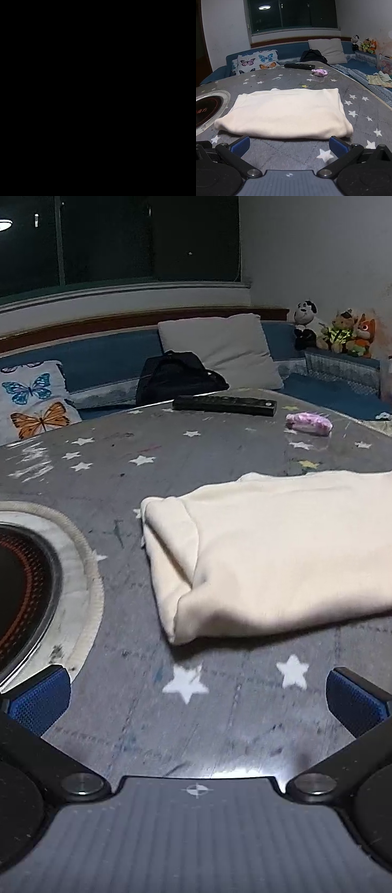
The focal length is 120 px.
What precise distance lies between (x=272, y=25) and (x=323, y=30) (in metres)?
1.132

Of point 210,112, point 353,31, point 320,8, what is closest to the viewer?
point 210,112

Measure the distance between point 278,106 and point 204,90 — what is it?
1.633ft

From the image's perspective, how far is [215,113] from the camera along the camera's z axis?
0.313 m

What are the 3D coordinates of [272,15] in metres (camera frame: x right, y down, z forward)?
(-0.456, -1.824, 2.225)

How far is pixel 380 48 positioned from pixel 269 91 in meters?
2.095

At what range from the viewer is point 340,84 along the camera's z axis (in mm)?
391

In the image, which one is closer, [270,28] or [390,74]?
[390,74]

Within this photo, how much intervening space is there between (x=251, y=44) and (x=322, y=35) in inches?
61.91

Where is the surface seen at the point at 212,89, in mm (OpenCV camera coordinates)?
(-392, -49, 496)

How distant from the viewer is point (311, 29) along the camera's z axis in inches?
93.97

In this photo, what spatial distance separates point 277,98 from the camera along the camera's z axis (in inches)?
11.29

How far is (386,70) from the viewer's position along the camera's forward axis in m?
1.301

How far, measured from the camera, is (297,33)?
234.8cm

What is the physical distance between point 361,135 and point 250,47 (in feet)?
6.899

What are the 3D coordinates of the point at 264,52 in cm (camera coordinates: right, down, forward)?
(-41.4, -66.1, 164.7)

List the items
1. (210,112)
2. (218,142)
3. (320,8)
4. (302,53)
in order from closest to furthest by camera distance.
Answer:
1. (218,142)
2. (210,112)
3. (302,53)
4. (320,8)

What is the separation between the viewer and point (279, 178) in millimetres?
49

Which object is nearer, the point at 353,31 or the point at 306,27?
the point at 353,31

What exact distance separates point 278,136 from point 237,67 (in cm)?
174.2

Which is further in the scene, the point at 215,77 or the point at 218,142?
the point at 215,77

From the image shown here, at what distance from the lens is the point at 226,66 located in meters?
1.688

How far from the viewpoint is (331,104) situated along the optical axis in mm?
247
